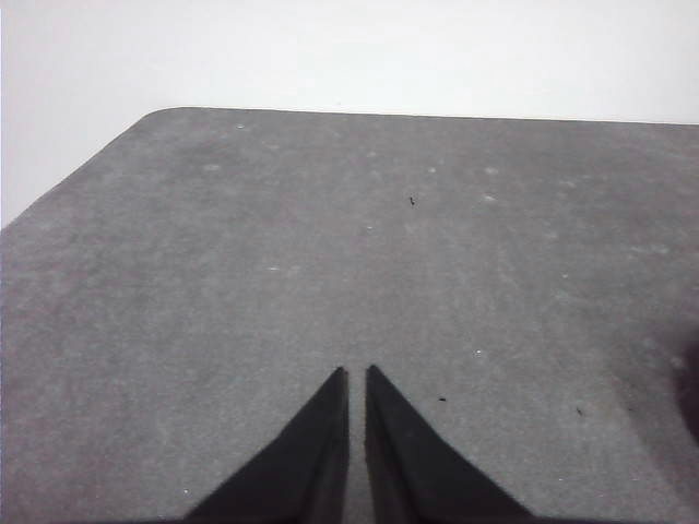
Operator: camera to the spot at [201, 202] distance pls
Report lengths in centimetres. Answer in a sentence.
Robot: In this image, the depth of the spot at [201, 202] is roughly 46.2 centimetres.
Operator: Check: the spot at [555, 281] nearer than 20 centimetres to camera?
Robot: No
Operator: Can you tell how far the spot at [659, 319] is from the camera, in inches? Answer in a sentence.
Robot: Seen from the camera, the spot at [659, 319] lies at a depth of 13.2 inches.
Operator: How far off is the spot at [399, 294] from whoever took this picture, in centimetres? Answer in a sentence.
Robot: From where the picture was taken, the spot at [399, 294] is about 35.0 centimetres away.
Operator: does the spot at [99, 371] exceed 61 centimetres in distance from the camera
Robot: No
